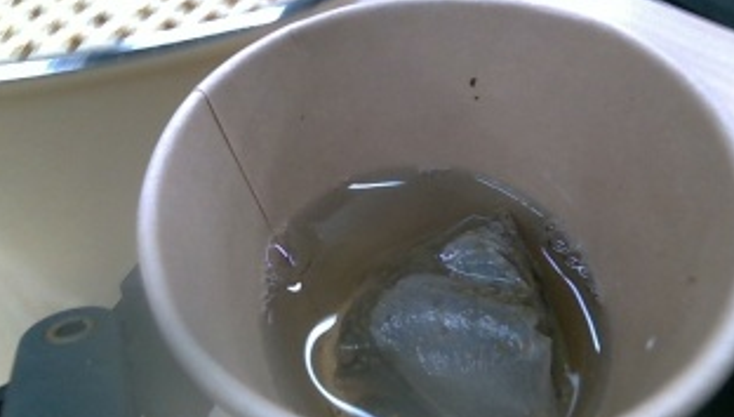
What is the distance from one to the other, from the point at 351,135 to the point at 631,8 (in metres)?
0.31

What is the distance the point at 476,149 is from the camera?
0.12 m

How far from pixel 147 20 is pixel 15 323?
13.4 centimetres

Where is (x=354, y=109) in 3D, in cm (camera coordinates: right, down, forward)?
(-0.3, -2.3, 11.9)

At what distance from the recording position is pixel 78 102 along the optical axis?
96mm

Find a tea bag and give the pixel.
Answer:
[462,335]

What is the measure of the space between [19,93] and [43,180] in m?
0.03

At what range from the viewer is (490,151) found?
4.79 inches

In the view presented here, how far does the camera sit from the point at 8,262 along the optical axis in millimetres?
216

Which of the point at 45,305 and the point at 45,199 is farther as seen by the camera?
the point at 45,305

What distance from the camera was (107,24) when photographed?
144 mm

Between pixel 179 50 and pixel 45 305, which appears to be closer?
pixel 179 50

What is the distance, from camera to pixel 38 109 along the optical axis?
0.312 ft

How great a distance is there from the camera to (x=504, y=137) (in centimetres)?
11.8

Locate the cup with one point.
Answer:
(455, 248)

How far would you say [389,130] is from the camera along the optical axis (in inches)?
4.86

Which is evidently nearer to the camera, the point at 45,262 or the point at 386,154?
the point at 386,154

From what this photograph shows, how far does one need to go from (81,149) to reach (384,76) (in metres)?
0.07

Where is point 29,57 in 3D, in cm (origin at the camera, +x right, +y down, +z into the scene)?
(-9.0, -4.0, 13.5)
